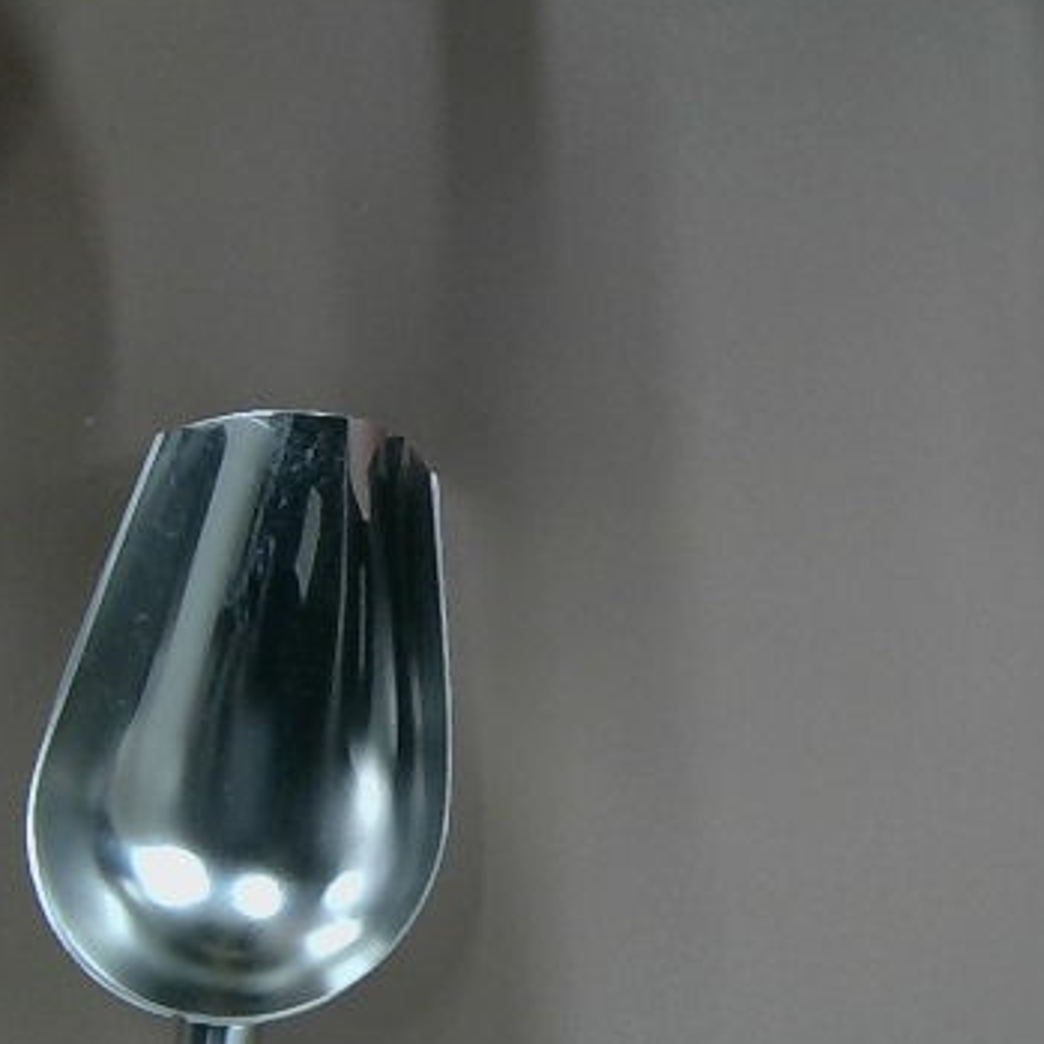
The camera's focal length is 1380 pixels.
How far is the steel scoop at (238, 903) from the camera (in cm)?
31.3
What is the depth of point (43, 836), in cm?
32.0
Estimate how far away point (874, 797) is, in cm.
35.6
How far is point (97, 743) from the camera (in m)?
0.324
